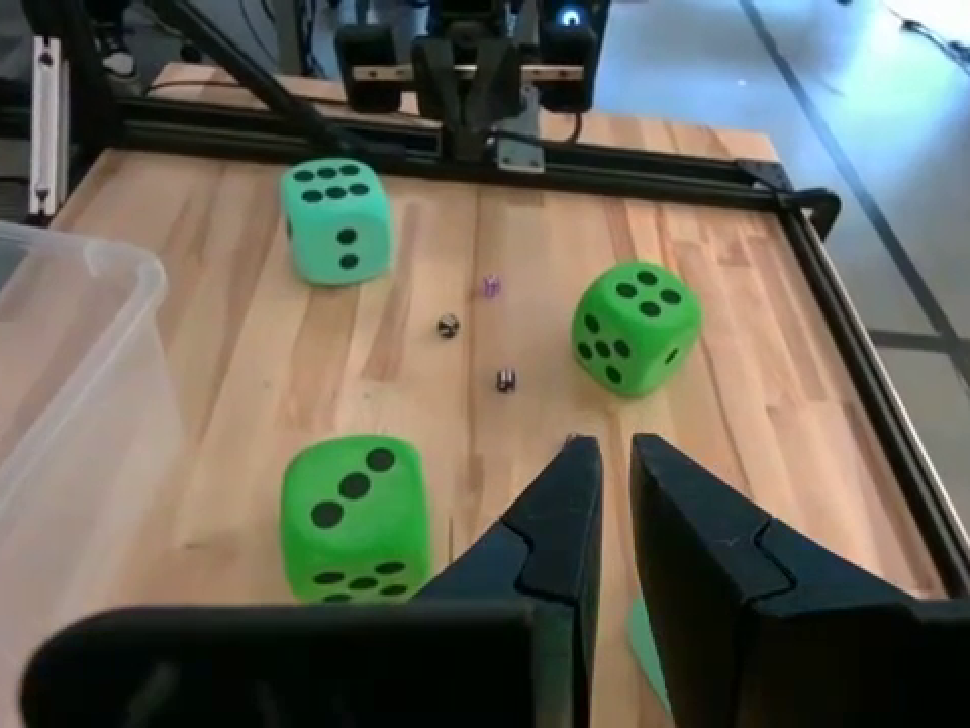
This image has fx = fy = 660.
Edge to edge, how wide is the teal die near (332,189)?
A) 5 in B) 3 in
B) 3 in
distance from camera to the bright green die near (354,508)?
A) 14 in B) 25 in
A) 14 in
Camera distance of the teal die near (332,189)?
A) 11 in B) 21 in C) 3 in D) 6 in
B) 21 in
